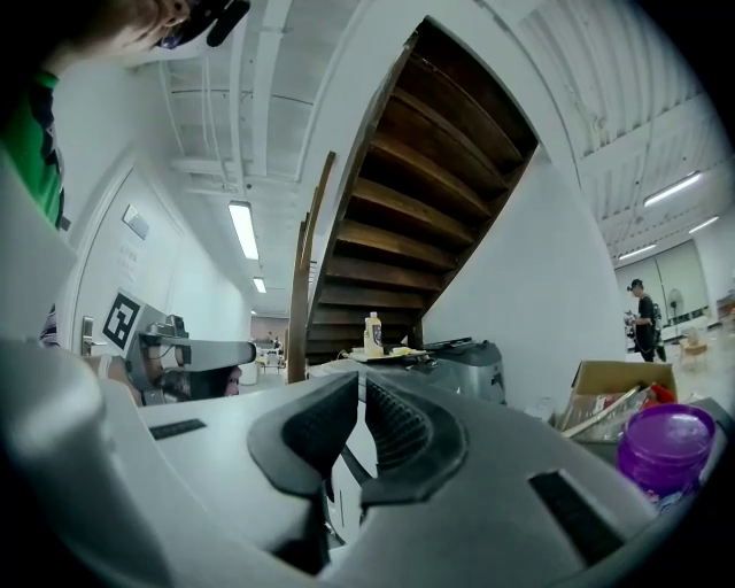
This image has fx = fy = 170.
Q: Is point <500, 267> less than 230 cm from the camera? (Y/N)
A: Y
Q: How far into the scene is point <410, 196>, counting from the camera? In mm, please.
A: 1096 mm
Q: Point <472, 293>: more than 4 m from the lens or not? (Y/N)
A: N
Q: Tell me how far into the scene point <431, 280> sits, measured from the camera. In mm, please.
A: 1670 mm
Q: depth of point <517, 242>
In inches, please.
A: 42.7 in
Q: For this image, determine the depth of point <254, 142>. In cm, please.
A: 83.5 cm
